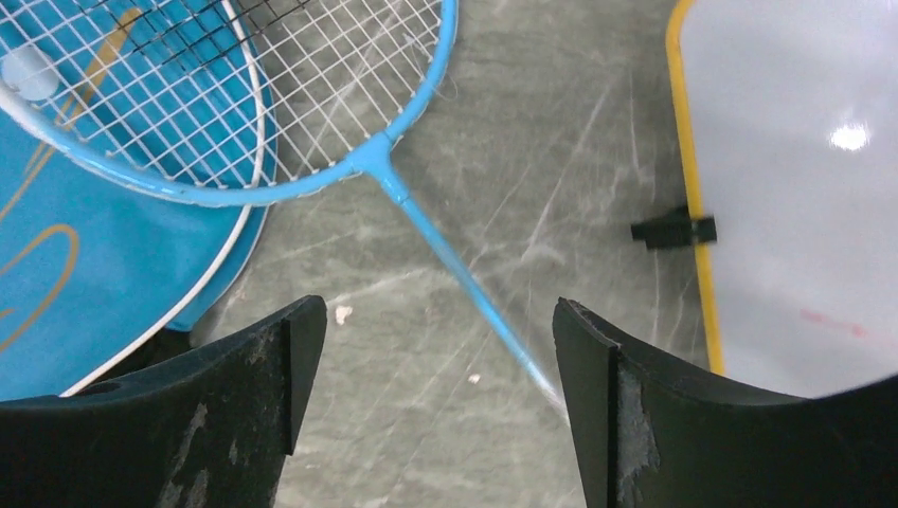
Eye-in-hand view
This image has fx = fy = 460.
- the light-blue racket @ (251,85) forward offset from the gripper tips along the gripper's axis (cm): 11
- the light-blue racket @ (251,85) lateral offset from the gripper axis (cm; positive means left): +9
